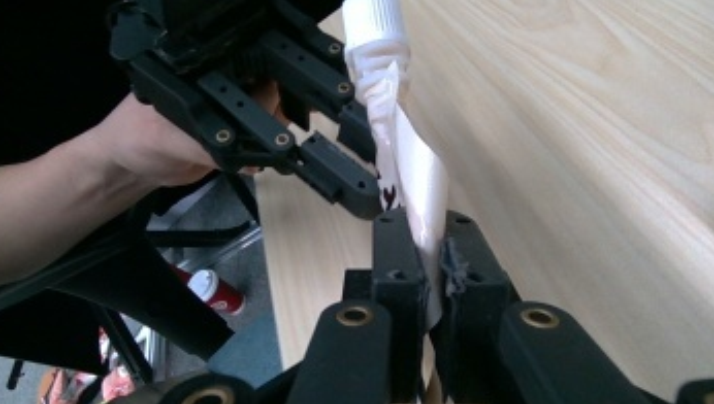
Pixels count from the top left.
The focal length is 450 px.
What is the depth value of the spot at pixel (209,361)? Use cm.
41.4 cm
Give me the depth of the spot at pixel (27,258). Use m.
0.365 m
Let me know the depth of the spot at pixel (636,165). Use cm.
20.9 cm
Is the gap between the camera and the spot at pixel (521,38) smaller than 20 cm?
no
